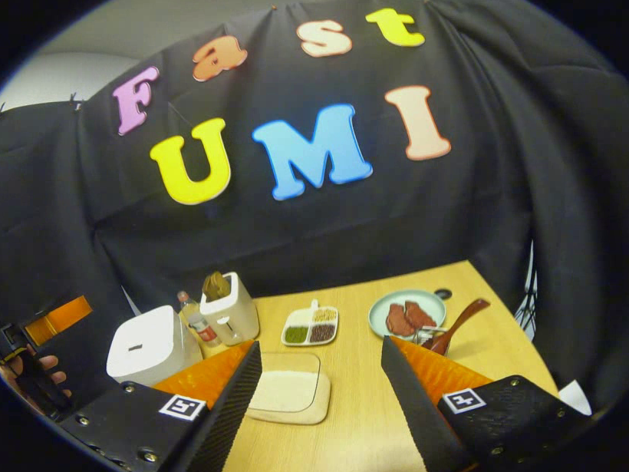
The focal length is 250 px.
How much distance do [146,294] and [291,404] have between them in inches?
36.16

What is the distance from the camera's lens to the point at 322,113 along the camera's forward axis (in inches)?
28.10

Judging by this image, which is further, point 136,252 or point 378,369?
point 136,252

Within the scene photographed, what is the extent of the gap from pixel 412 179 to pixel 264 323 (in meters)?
0.728

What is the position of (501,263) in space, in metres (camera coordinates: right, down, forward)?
(0.723, 0.116, 0.749)

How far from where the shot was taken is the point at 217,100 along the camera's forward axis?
0.690m

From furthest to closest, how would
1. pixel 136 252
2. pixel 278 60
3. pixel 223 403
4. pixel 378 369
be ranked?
1. pixel 136 252
2. pixel 278 60
3. pixel 378 369
4. pixel 223 403

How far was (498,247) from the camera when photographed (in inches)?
29.19

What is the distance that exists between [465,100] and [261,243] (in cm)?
97.0

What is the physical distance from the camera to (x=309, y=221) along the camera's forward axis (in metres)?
0.843

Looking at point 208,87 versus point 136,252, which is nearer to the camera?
point 208,87

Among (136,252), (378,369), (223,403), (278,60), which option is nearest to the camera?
(223,403)

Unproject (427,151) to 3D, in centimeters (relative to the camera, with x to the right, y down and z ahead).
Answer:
(38.3, -32.8, 73.1)

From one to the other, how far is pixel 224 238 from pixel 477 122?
105.8 cm

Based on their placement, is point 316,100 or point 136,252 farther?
point 136,252

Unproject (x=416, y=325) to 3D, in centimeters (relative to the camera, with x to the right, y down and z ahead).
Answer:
(25.0, 24.5, 52.8)

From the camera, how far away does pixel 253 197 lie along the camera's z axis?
2.672 ft

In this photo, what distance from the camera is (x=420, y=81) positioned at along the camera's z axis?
2.098 ft

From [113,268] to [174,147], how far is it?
2.314 ft

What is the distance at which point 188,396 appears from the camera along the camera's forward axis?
0.073m

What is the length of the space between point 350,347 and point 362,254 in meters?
0.414

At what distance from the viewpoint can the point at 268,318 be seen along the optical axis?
75.4 centimetres

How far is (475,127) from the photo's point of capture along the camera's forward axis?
66.8 cm
